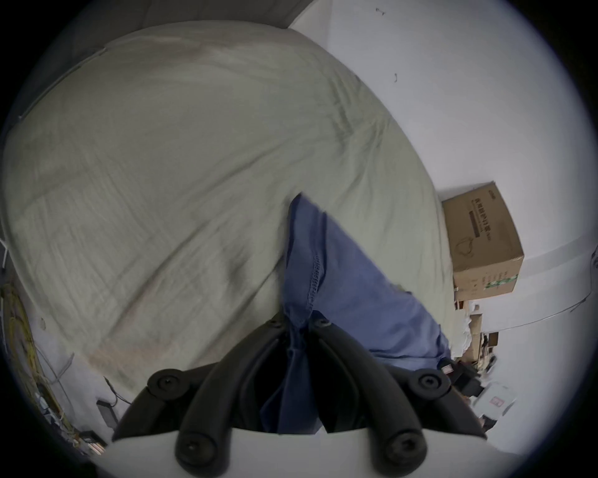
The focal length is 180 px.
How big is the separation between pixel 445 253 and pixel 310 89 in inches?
33.57

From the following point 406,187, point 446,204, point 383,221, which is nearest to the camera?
point 383,221

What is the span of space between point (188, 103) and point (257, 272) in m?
0.17

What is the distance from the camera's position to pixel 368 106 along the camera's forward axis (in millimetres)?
448

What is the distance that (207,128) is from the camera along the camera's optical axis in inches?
4.68

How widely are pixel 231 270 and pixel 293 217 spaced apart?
6.9 centimetres

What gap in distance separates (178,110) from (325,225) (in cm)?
17.4

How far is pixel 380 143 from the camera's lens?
369mm

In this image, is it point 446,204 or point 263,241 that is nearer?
point 263,241

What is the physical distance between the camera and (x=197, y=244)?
10.1 centimetres

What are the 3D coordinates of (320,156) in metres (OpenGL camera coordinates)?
(0.026, 0.101, -0.198)

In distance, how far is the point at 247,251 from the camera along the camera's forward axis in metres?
0.12

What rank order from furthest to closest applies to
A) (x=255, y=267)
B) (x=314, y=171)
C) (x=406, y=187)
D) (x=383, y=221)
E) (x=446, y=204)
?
(x=446, y=204), (x=406, y=187), (x=383, y=221), (x=314, y=171), (x=255, y=267)

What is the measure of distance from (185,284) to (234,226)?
2.03 inches

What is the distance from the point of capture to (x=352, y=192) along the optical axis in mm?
219

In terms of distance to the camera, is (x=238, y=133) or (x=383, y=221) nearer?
(x=238, y=133)

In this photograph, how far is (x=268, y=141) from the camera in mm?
155

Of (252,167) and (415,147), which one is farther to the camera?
(415,147)

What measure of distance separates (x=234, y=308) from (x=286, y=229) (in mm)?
75

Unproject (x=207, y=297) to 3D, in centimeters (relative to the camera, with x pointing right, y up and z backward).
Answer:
(-5.7, -3.6, -9.6)

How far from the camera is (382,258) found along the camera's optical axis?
231 mm

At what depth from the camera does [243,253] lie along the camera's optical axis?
118 millimetres

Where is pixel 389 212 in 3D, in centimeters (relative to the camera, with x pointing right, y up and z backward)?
(15.7, 4.8, -28.2)
